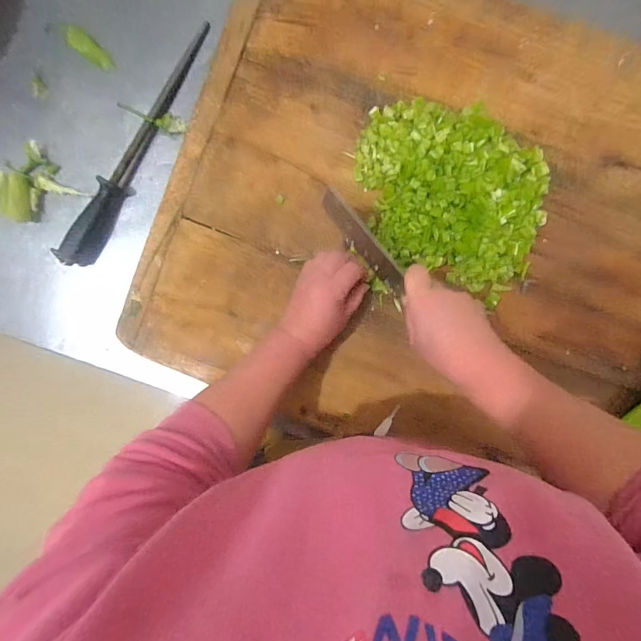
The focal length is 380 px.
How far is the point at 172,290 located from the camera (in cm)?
48.3

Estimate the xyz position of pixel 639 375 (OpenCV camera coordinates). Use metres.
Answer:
(0.393, 0.068, 0.464)

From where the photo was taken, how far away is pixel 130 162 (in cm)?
53.4

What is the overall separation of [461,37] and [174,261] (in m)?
0.445

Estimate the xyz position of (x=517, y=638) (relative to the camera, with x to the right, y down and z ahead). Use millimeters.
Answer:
(84, 137, 162)

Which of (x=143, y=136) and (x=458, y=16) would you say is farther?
(x=143, y=136)

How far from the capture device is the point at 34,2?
53.8 cm

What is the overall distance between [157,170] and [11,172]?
19.5 cm

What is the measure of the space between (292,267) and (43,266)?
0.382m

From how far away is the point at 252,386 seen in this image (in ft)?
1.214

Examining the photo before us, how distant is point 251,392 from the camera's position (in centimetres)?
36.7

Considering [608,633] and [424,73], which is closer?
[608,633]

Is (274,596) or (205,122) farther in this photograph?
(205,122)

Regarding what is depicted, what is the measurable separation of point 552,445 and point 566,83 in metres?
0.435

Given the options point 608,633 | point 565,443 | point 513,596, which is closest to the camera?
point 608,633

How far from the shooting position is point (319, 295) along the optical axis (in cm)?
41.1

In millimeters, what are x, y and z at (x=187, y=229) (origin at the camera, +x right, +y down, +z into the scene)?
(-169, -116, 480)

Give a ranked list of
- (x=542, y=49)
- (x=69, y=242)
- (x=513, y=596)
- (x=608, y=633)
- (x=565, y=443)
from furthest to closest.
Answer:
(x=69, y=242) → (x=542, y=49) → (x=565, y=443) → (x=513, y=596) → (x=608, y=633)

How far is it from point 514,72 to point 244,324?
45.0 cm

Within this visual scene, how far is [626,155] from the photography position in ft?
1.511

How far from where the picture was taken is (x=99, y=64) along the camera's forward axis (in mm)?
543

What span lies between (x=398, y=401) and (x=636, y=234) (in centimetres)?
35.6

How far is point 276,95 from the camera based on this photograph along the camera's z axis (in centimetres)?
46.9
